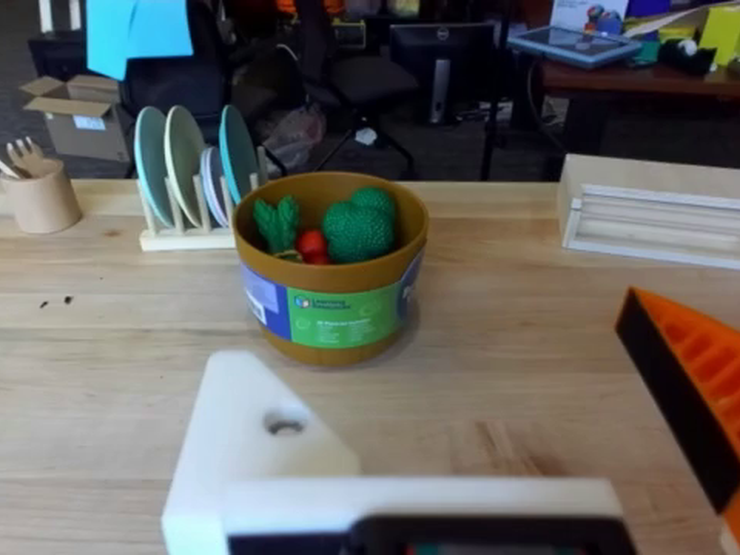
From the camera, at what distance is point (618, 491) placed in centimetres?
33.1

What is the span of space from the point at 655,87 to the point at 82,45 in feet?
9.500

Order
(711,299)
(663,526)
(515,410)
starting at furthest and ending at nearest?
(711,299)
(515,410)
(663,526)

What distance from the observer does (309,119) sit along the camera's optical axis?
295.2 cm

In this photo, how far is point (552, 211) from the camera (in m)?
0.612

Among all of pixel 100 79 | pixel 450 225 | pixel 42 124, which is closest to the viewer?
pixel 450 225

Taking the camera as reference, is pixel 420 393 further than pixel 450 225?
No

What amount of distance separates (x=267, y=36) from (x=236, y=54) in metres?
0.558

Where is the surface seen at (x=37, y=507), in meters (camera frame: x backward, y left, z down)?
(-0.315, 0.190, 0.132)

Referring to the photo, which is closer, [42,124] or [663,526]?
[663,526]

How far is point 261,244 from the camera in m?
0.421

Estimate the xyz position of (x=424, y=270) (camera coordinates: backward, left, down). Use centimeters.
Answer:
(-51.7, -5.0, -0.6)

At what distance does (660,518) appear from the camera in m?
0.318

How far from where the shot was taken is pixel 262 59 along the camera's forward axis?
2.889 m

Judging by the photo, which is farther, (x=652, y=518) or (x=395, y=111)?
(x=395, y=111)

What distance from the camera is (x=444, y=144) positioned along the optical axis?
3.080m

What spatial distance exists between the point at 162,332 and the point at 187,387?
0.069 metres

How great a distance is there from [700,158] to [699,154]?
45 mm

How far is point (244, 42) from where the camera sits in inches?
126.04

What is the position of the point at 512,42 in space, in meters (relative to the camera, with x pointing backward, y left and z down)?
(-1.548, -0.389, -0.642)

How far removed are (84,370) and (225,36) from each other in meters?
3.083

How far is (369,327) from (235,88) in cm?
205.9

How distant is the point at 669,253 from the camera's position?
53.0 centimetres
